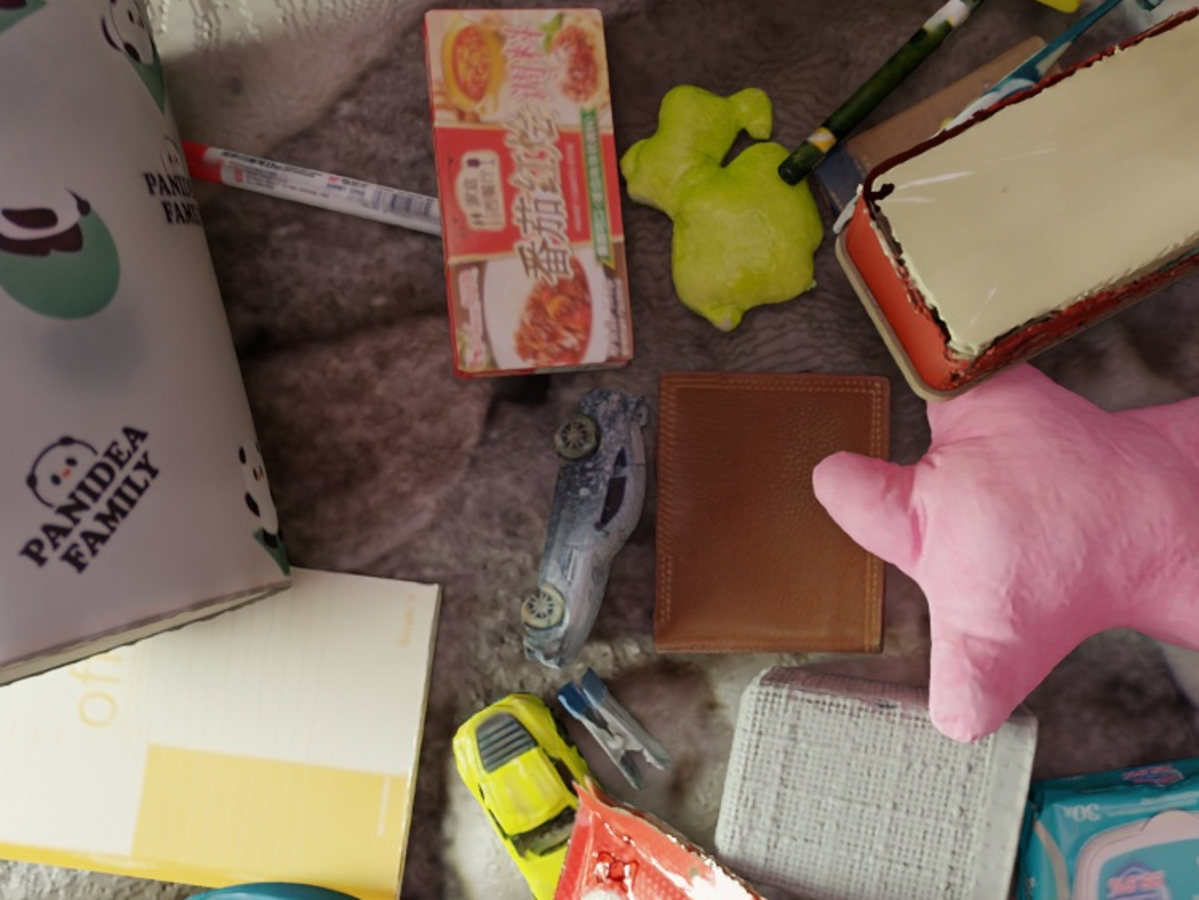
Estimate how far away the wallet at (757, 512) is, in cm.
62.7
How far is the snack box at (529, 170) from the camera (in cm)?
62.5
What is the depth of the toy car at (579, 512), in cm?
61.6
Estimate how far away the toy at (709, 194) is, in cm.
62.8
